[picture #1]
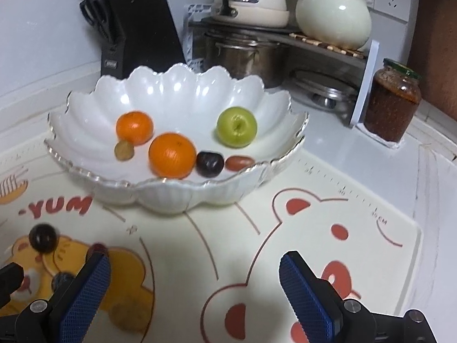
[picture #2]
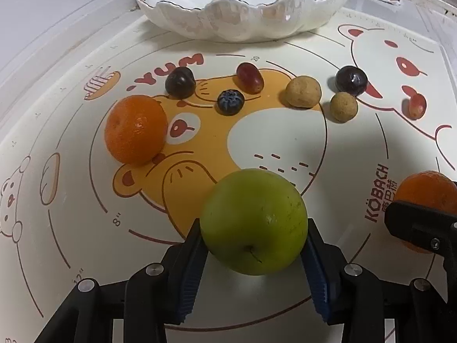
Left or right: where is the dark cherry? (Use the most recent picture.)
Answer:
right
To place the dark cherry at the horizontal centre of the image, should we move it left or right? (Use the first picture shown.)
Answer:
right
